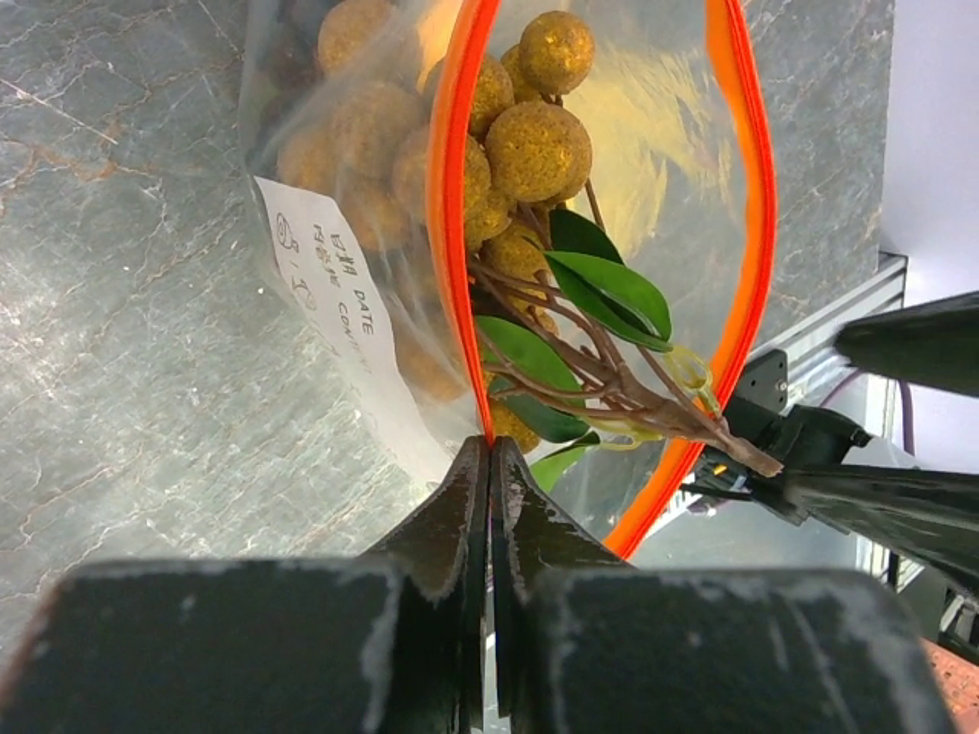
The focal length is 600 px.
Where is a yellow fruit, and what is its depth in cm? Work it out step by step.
Position in the image: (556, 42)
Edge pixels: (520, 52), (594, 52)
Span in pixels = 594 - 520 = 74 px
Real span ≈ 2.5 cm
Depth = focal length · real span / span in pixels = 600 · 2.5 / 74 = 20.3 cm
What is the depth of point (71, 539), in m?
0.31
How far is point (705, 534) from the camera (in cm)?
61.8
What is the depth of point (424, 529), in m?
0.09
